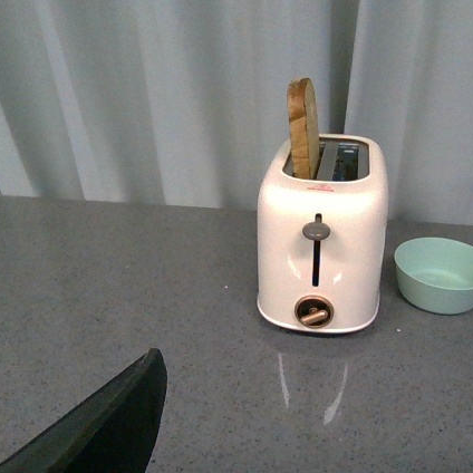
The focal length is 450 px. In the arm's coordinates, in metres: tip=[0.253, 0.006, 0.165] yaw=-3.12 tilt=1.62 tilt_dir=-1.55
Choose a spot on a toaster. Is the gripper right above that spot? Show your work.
Toaster: pixel (321, 251)
Where the gripper would land: below the picture
Offset right in the picture ≈ 0.015 m
Offset up in the picture ≈ 0.291 m
Picture right, in the arm's axes = (cos(yaw), sin(yaw)) = (cos(-3.12), sin(-3.12)) = (-1.000, -0.022)
Picture up, in the arm's axes = (-sin(yaw), cos(yaw)) = (0.022, -1.000)
Move = offset right · picture right + offset up · picture up = 0.015 · (-1.000, -0.022) + 0.291 · (0.022, -1.000) = (-0.009, -0.291) m
Goal = tip + move = (0.253, 0.006) + (-0.009, -0.291) = (0.244, -0.285) m
Length of the move = √((-0.009)² + (-0.291)²) = 0.291 m
Lined up (within 0.02 m)? 0.291 ≥ 0.02, so no
